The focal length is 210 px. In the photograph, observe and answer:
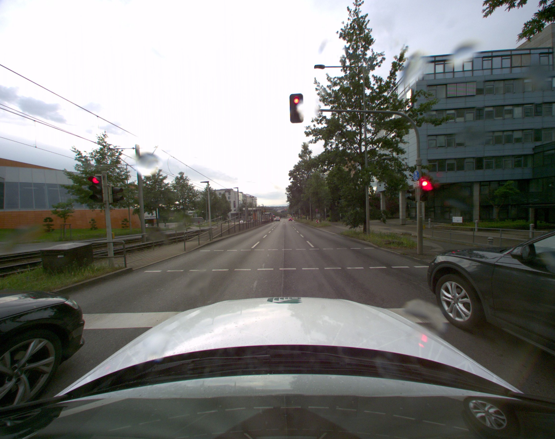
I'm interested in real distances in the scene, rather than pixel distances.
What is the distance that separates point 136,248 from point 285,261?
9.36m

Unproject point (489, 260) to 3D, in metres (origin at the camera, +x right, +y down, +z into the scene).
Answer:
(2.47, 0.49, 2.47)

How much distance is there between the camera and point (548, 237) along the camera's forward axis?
2.06 meters

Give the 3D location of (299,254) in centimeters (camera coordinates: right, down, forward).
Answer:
(76, 153, 879)

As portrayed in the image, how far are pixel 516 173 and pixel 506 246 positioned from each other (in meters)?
40.6

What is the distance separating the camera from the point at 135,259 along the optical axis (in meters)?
8.49

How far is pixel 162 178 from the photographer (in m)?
40.8

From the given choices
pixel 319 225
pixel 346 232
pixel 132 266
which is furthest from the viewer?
pixel 319 225

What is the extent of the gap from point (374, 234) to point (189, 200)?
4916 centimetres

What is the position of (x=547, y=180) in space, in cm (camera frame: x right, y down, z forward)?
(3702, -523, 2891)

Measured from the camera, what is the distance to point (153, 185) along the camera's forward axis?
40163mm

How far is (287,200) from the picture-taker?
79324 millimetres

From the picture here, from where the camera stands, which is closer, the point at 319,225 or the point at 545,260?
the point at 545,260

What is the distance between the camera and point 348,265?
670 centimetres

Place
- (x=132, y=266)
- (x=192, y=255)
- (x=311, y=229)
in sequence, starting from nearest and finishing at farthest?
(x=132, y=266), (x=192, y=255), (x=311, y=229)

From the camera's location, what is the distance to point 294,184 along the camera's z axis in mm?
45042

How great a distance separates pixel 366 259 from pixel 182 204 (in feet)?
168

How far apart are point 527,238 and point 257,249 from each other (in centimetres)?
943

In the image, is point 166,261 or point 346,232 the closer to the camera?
point 166,261

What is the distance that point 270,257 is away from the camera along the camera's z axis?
27.7ft

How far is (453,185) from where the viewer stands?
34.8 m

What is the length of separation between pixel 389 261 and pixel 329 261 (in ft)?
6.72
